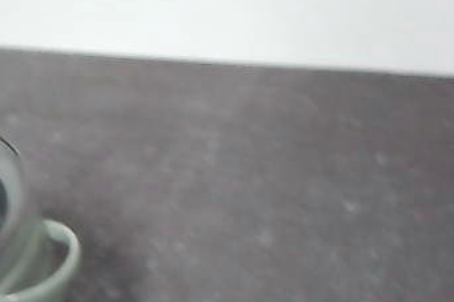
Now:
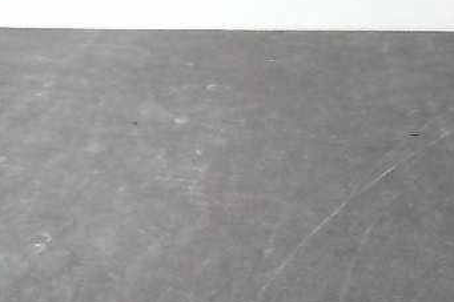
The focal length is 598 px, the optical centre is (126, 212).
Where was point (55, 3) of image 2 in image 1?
[214, 36]
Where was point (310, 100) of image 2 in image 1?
out of view
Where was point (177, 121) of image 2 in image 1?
[348, 208]
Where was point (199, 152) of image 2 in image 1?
[373, 255]
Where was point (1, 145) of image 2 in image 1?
[178, 227]
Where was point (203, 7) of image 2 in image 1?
[370, 46]
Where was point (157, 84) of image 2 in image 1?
[324, 151]
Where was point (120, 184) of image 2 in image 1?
[297, 291]
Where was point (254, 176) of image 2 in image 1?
[434, 295]
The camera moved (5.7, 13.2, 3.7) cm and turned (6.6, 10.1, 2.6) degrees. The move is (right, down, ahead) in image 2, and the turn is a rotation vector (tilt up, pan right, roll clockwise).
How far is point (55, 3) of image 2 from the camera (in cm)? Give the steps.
In image 1: (214, 36)
Lens distortion: small
With the camera's turn undone = (214, 36) rotated by (-6.6, -10.1, -2.6) degrees = (101, 109)
Disparity in y = 109 - 3 = 106 px
Pixels from centre = 109 - 212 = -103 px
Depth = (focal length · move down - pixels from centre · move ahead) / disparity = (598 · 13.2 - (-103) · 3.7) / 106 = (7893.6 - (-381.1)) / 106 = 8274.7 / 106 = 78.1 cm
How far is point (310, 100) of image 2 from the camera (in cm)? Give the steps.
In image 1: out of view, so can't triangulate
Estimated depth ≈ 54.2 cm
